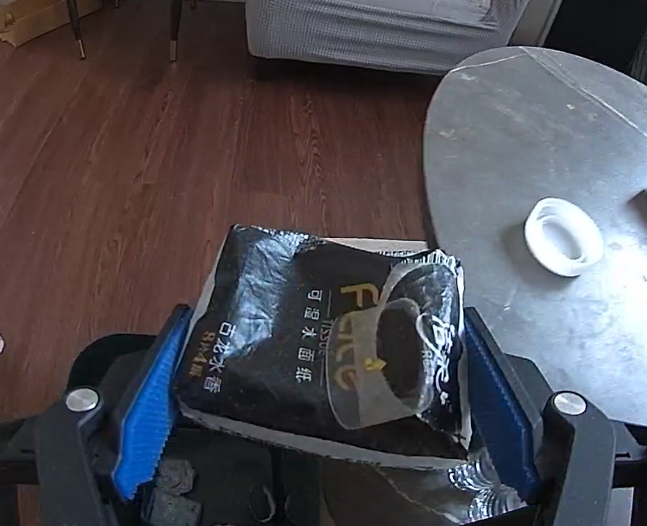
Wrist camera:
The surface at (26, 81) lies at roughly 98.2cm from the camera.
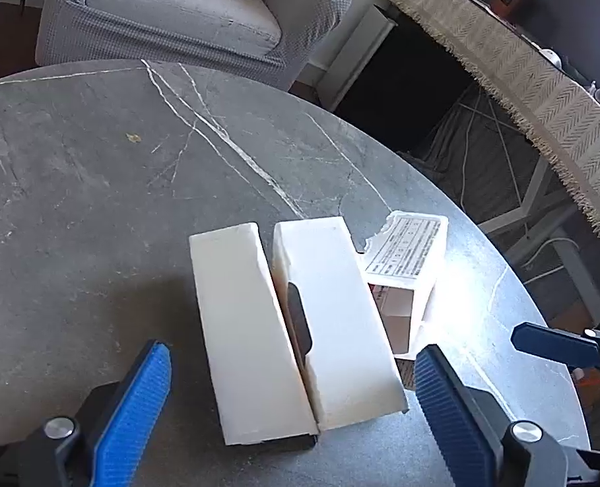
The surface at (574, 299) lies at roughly 90.7cm from the camera.
